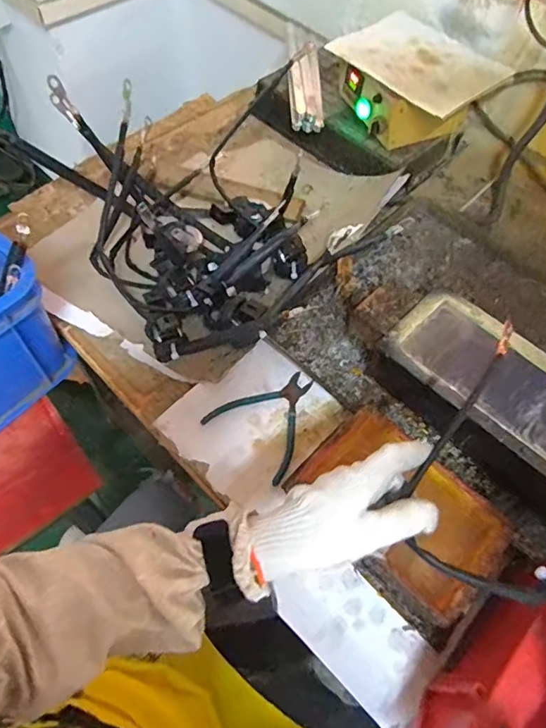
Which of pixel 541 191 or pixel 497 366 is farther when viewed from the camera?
pixel 541 191

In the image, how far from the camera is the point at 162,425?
2.047 feet

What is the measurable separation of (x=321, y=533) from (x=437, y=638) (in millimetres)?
265

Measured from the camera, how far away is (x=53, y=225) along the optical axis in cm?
81.9

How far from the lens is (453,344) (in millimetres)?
617

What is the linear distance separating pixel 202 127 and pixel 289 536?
868 mm

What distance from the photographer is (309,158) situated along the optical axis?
0.92m

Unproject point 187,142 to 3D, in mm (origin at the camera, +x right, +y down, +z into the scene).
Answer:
(-165, -431, 961)

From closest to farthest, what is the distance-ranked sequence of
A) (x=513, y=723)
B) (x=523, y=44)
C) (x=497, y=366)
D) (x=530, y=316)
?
(x=513, y=723)
(x=497, y=366)
(x=530, y=316)
(x=523, y=44)

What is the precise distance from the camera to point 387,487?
0.39 meters

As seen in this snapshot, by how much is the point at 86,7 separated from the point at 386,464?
4.383 ft

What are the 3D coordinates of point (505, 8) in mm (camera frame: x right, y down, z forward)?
(381, -582, 813)

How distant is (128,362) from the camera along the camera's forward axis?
0.71 metres

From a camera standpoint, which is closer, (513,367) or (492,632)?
(492,632)

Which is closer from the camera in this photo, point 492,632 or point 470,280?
point 492,632

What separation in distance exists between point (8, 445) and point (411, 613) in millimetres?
558

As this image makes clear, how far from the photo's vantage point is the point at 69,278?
78.4 centimetres

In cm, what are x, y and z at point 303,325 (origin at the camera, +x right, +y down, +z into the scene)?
(4.4, -5.4, 70.7)

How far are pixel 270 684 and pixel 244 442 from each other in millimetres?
449

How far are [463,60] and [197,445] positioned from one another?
30.21 inches

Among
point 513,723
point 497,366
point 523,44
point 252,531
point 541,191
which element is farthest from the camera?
point 541,191

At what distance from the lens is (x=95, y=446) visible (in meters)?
1.35

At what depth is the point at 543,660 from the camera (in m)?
0.41
